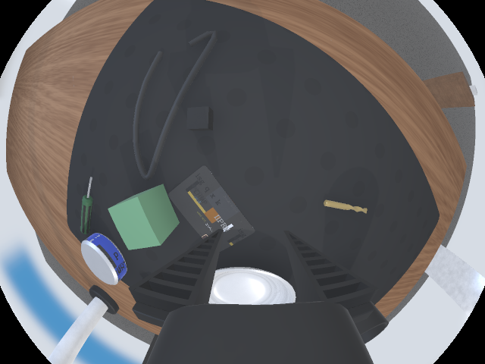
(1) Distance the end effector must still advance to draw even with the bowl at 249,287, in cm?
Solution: 3.1 cm
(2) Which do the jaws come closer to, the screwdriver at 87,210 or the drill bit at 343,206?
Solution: The drill bit
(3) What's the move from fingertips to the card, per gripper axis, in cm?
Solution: 4.3 cm left; 0.8 cm up; 3.4 cm forward
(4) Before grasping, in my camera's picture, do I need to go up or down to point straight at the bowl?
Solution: Down
